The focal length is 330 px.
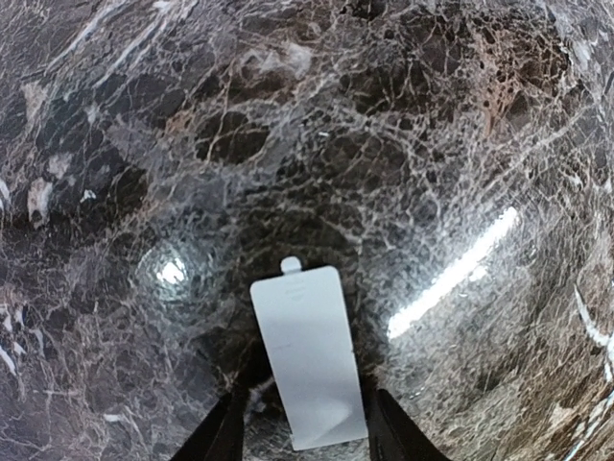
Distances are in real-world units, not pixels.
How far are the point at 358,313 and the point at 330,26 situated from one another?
8.2cm

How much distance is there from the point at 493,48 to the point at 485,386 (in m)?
0.11

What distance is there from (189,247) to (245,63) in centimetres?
5.3

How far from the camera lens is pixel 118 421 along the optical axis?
0.10 m

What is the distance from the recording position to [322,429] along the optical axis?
0.09 meters

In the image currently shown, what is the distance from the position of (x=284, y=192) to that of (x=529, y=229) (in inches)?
3.08

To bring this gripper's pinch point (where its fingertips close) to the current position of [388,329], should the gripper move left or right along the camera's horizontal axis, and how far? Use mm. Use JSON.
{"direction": "right", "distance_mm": 24}

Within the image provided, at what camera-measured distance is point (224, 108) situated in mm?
84

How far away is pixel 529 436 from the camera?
100 millimetres

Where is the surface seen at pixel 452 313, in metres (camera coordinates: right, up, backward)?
(0.047, -0.025, -0.091)

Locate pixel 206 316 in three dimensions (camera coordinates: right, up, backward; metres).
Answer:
(-0.027, -0.024, -0.091)

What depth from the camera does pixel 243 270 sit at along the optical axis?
0.09 metres

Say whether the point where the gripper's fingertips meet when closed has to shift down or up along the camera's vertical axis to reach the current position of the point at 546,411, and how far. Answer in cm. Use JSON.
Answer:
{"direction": "down", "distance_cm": 2.3}

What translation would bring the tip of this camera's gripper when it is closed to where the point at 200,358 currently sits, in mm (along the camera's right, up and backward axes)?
(-32, 15, 0)

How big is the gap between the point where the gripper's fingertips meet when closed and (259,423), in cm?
1.8

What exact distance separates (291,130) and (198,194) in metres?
0.03

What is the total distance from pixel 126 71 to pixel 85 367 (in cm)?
10.0

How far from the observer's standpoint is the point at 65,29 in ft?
0.26

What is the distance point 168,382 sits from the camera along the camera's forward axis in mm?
94

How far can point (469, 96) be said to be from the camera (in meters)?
0.08

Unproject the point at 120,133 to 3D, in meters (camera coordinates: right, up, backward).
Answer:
(-0.052, 0.029, -0.084)

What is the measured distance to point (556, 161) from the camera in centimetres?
8.5
